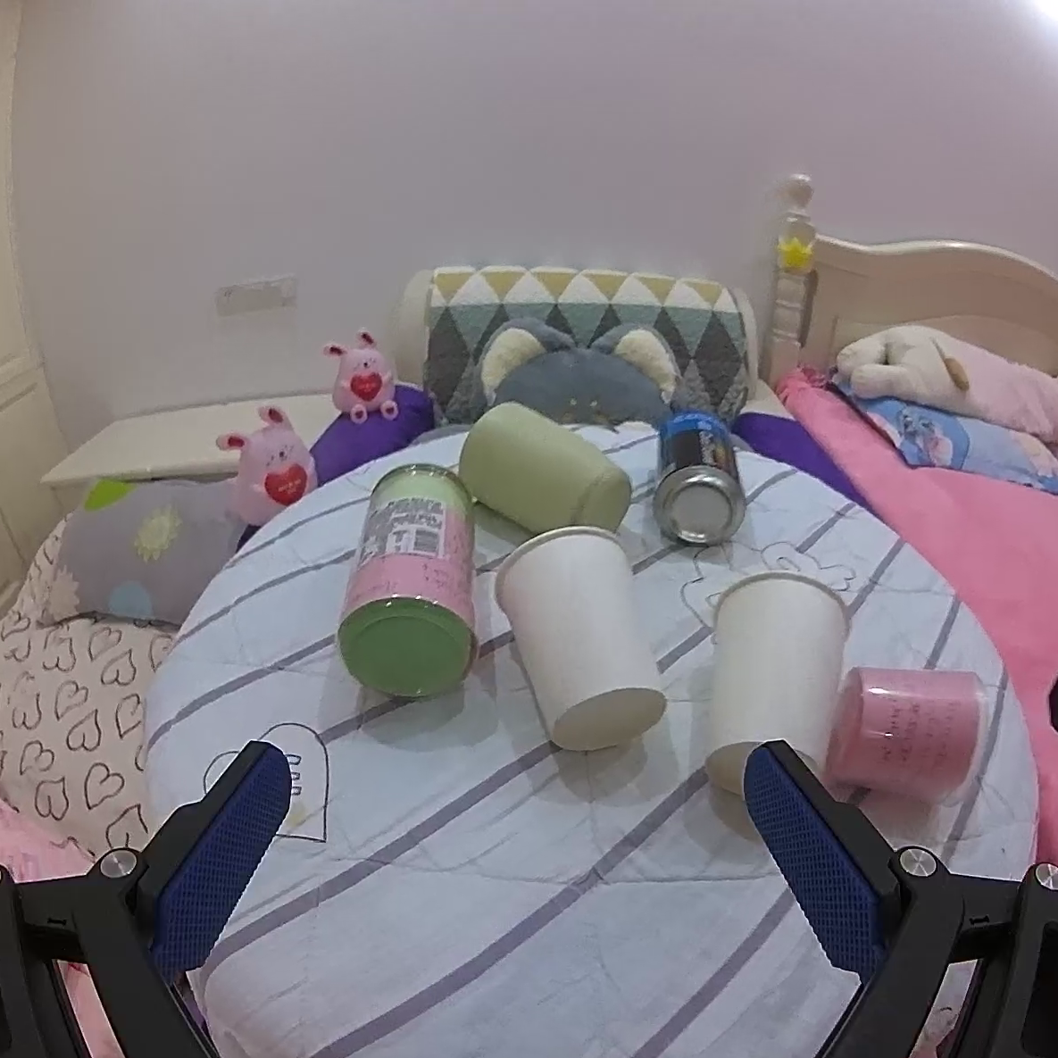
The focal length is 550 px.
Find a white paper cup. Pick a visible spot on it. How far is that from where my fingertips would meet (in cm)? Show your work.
Where the fingertips would meet: at (513, 731), depth ≈ 13.1 cm
White paper cup: at (562, 590), depth ≈ 24.7 cm
Forward = object depth − fingertip depth = 24.7 − 13.1 = 11.6 cm
Right of the fingertips ≈ 2.2 cm
Down from the fingertips ≈ -3.3 cm
Distance = √(forward² + right² + down²) = √(11.6² + 2.2² + (-3.3)²) = 12.3 cm
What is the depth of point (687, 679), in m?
0.28
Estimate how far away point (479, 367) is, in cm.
99.5
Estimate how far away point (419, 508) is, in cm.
28.8
